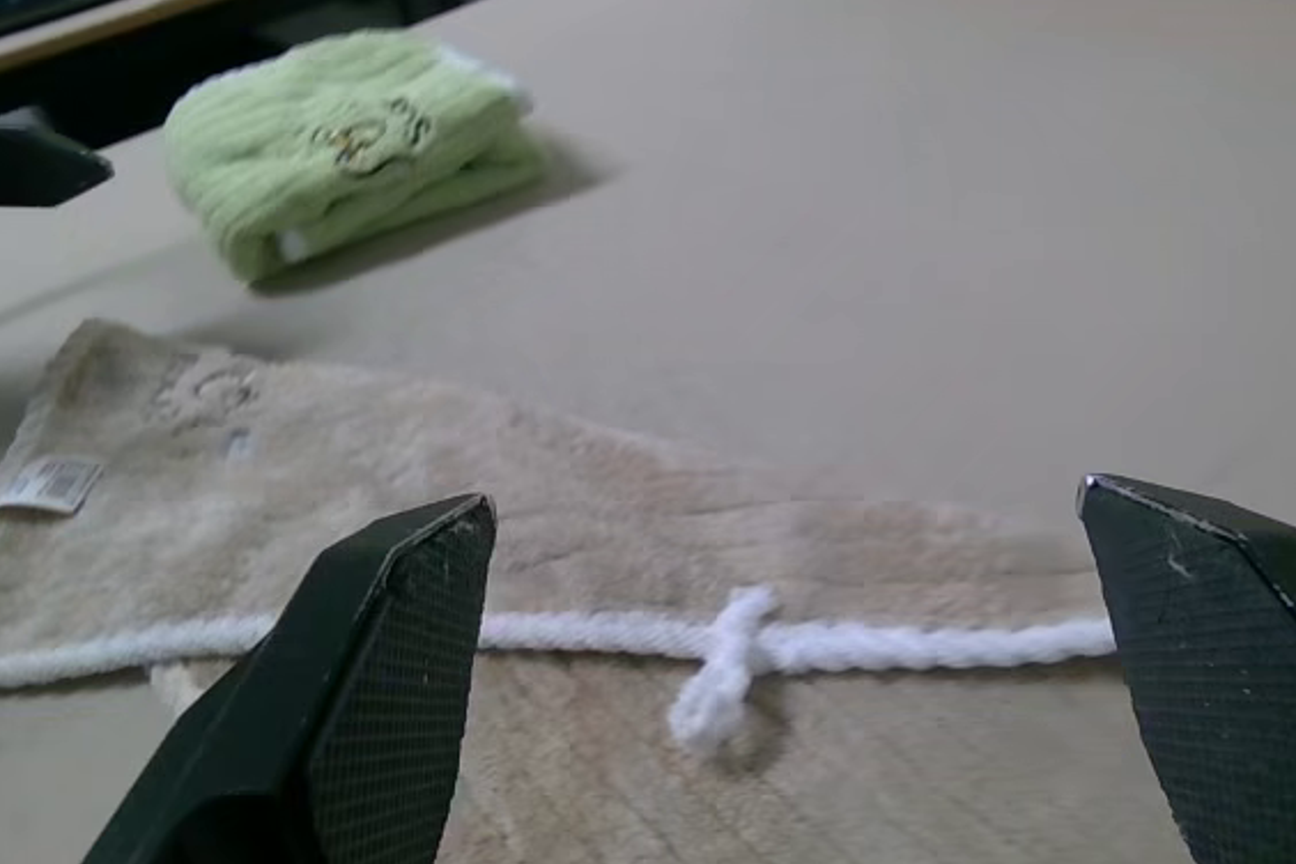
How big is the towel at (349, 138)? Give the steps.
True size: about 15.7 cm
Opposite edges: (183, 197), (510, 81)
Apparent size = sqrt((510 - 183)^2 + (197 - 81)^2) = 347 px
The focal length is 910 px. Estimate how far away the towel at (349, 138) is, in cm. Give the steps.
Distance = focal length * true size / apparent size = 910 * 15.7 / 347 = 41.2 cm
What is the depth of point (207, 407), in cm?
33.0
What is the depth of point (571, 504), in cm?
26.3
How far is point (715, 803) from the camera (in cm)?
18.8
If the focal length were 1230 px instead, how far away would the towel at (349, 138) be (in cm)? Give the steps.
Distance = focal length * true size / apparent size = 1230 * 15.7 / 347 = 55.7 cm
